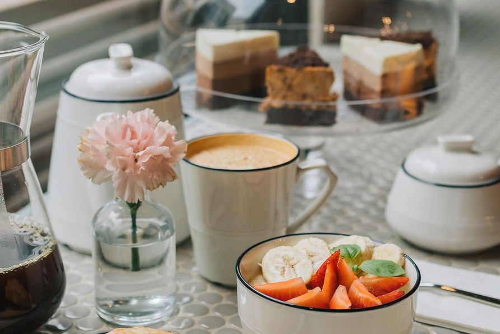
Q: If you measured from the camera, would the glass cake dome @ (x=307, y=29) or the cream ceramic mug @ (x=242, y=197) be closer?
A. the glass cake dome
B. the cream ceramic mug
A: B
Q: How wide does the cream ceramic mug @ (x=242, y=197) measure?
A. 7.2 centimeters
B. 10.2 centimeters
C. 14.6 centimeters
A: B
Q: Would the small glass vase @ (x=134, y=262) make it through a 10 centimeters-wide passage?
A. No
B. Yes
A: B
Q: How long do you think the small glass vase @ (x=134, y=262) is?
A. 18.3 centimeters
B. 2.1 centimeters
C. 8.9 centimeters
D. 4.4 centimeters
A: C
